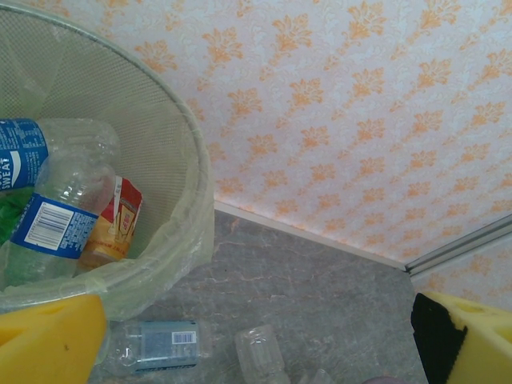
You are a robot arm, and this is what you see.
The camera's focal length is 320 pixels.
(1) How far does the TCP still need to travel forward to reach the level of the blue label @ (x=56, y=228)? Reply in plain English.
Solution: In the pointing direction, the distance still to close between the jaws and the blue label @ (x=56, y=228) is 14.3 cm.
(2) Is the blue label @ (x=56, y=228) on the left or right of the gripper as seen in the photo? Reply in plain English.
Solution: With respect to the fingers, the blue label @ (x=56, y=228) is located on the left.
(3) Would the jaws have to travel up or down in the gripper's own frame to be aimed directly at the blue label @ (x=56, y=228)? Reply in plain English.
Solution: In the gripper's frame, the vertical direction toward the blue label @ (x=56, y=228) is down.
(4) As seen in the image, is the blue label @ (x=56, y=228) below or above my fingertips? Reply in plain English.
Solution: The blue label @ (x=56, y=228) appears above the fingertips in the image.
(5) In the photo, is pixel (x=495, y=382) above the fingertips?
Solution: No.
